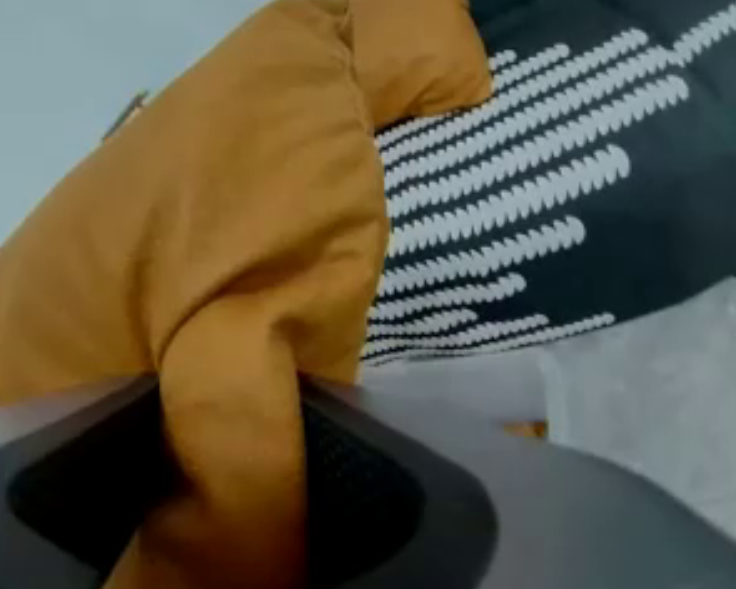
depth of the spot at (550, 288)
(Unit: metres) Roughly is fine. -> 0.60 metres
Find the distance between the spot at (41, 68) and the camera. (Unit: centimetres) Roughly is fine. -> 81 centimetres
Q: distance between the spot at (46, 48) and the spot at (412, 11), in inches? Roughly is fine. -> 49 inches
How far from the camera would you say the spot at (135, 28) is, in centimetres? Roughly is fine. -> 79 centimetres
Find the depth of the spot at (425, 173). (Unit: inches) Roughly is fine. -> 25 inches
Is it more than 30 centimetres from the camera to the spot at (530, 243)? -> yes
